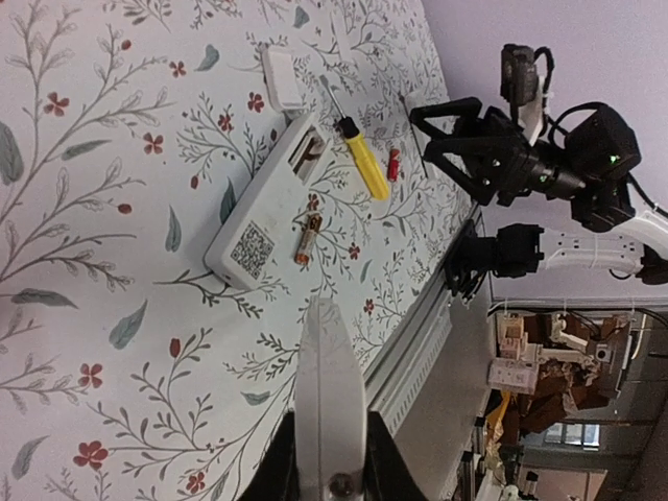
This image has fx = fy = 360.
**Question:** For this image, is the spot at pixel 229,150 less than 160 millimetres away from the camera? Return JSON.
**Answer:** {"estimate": false}

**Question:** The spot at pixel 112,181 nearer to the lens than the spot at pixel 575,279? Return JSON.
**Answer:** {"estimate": true}

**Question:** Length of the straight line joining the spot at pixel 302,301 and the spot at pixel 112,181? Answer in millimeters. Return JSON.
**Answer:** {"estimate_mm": 170}

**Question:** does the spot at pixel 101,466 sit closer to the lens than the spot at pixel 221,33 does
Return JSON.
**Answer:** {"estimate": true}

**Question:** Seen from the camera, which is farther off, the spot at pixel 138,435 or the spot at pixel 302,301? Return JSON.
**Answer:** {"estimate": "spot at pixel 302,301"}

